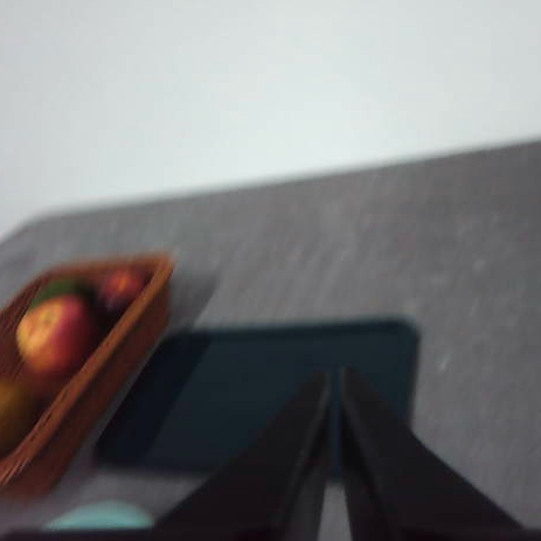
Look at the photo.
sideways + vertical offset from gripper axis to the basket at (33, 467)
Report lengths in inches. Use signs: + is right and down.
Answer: [-9.0, +8.7]
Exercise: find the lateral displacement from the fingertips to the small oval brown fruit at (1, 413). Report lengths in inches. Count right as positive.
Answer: -11.2
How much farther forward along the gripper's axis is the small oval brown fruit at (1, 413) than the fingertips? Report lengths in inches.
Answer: 10.7
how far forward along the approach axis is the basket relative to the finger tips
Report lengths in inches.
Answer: 8.4
